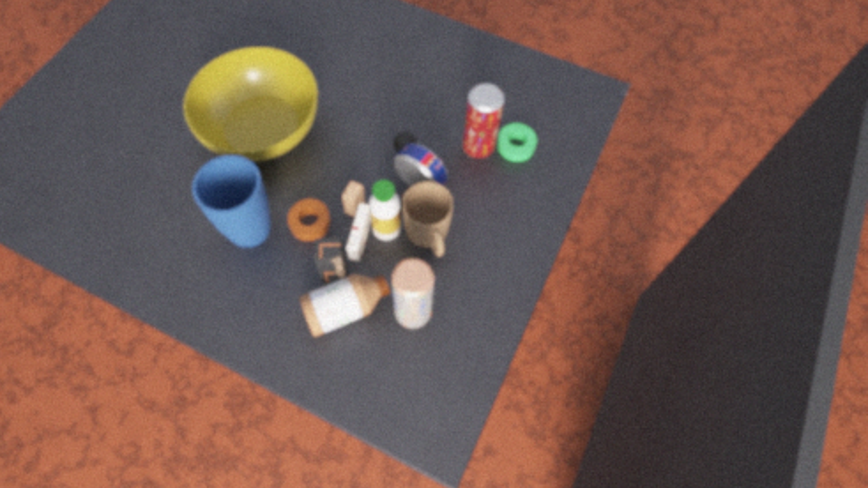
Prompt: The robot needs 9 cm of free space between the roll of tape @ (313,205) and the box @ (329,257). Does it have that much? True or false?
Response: false

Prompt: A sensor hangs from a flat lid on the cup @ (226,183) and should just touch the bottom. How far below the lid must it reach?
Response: 13 cm

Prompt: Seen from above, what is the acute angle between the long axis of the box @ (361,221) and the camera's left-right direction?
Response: 79 deg

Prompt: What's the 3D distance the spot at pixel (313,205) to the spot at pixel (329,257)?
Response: 14 cm

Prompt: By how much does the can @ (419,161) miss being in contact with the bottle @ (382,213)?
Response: 6 cm

